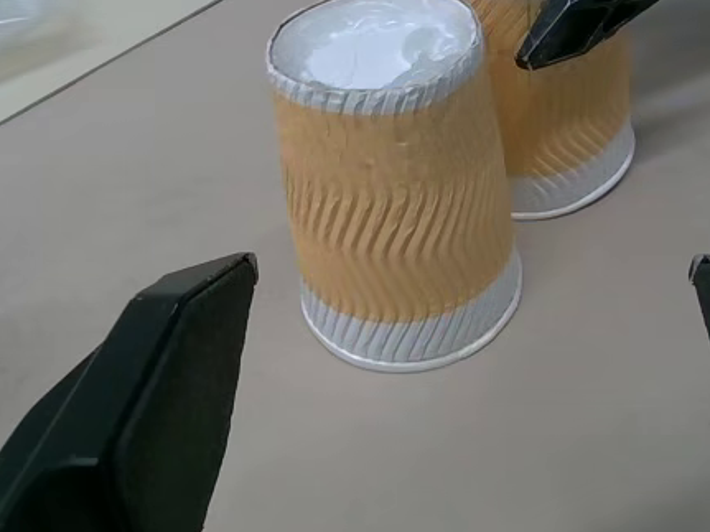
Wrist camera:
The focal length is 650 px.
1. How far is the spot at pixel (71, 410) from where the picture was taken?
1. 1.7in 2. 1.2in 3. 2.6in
3
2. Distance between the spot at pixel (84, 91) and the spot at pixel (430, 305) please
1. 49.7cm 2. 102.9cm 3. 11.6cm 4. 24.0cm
4
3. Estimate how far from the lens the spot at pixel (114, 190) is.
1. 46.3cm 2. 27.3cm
2
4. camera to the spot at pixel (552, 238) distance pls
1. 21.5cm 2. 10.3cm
1
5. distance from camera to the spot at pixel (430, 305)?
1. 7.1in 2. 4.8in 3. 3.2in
1
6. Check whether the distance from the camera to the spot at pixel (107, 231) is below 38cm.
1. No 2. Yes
2
